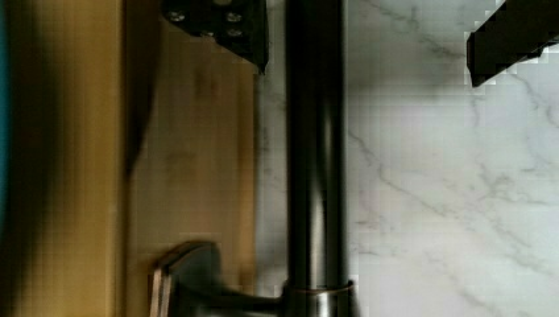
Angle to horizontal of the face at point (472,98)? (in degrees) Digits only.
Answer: 0
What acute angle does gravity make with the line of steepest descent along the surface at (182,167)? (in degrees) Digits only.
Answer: 1
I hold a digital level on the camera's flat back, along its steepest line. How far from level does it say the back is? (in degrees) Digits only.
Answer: 14
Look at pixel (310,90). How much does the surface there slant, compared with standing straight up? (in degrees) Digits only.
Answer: 86
